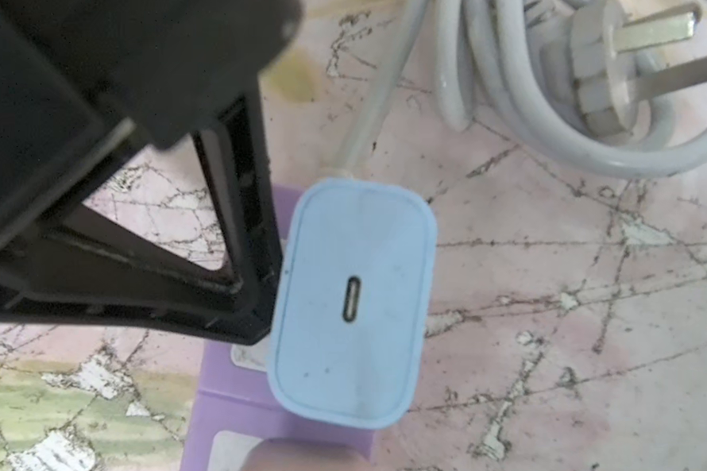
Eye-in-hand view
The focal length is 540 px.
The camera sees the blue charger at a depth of 10 centimetres.
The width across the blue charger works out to 3 centimetres.
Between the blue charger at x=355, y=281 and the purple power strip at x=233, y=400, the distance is 6 centimetres.
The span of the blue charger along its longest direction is 4 centimetres.
